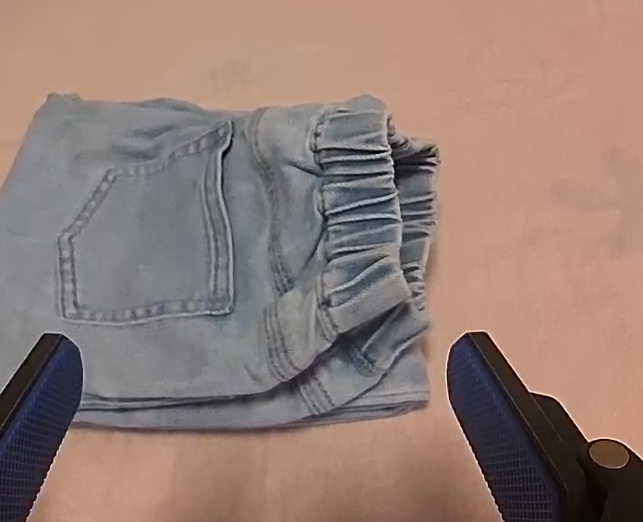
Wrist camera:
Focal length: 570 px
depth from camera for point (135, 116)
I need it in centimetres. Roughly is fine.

31 cm

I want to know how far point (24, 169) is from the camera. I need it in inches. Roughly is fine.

12 in

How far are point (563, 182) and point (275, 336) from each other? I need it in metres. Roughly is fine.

0.18 m

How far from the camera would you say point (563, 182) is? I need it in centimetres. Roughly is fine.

29 cm

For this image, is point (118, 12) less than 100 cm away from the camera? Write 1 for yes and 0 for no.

1

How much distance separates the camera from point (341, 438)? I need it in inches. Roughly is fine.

9 in

